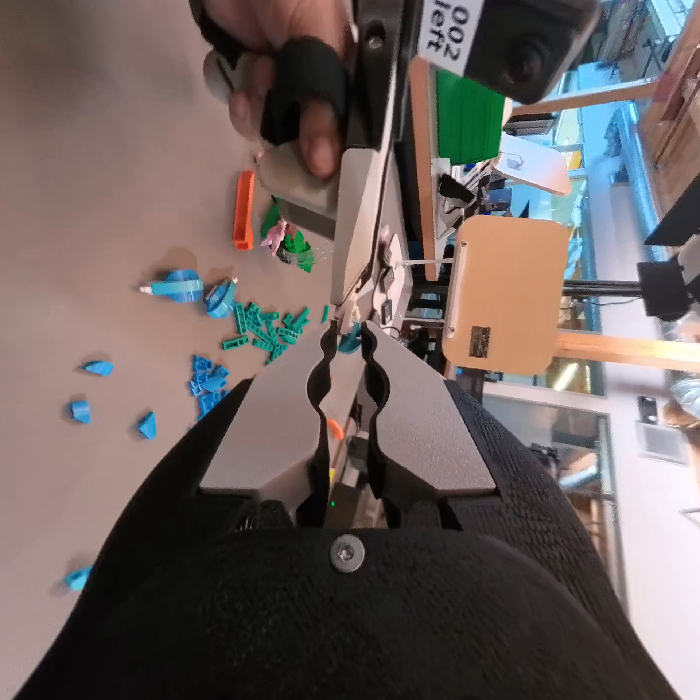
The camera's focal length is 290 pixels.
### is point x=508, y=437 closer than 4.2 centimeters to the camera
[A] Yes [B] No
B

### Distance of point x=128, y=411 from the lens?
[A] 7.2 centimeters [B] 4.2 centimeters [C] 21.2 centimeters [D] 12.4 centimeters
C

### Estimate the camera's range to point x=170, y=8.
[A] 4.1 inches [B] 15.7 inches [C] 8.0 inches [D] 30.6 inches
C

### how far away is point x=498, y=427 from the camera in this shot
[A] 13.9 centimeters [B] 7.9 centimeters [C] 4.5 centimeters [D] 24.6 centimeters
B

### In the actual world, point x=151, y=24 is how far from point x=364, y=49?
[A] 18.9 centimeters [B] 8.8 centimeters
A

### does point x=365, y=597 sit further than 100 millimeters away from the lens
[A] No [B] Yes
A

